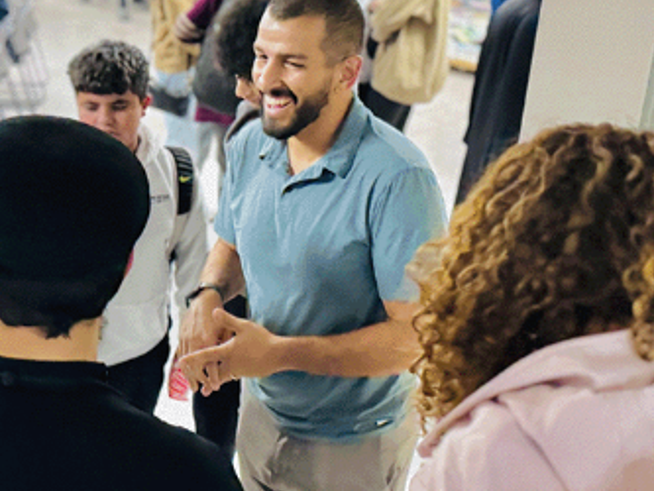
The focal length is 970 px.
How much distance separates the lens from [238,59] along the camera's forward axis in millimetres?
2702

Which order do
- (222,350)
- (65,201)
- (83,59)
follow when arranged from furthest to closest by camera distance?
(83,59) → (222,350) → (65,201)

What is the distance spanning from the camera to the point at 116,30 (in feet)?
29.3

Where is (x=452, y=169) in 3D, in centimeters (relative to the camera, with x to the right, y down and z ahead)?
(78, -47, 609)

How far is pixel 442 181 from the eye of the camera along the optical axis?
5895 millimetres

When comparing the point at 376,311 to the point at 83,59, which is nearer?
the point at 376,311

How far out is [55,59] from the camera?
7851 millimetres

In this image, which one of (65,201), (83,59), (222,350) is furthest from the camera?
(83,59)

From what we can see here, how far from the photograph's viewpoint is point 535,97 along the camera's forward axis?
6.52ft

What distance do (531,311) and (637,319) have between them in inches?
4.5

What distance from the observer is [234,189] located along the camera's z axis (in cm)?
210

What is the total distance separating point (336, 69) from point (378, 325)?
1.67 feet

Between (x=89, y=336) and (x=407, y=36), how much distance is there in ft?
12.1

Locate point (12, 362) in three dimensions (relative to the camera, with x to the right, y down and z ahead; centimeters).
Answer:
(-33, 12, 100)

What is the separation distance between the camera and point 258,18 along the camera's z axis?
8.89 ft

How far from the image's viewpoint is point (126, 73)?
7.51 feet

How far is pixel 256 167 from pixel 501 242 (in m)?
1.06

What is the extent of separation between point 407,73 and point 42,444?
3710 mm

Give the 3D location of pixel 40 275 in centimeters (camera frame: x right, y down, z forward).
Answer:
(-30, 3, 99)

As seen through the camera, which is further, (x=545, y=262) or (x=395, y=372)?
(x=395, y=372)

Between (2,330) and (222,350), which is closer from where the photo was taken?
(2,330)

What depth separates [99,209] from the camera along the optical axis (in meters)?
1.00

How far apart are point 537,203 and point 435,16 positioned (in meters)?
3.64
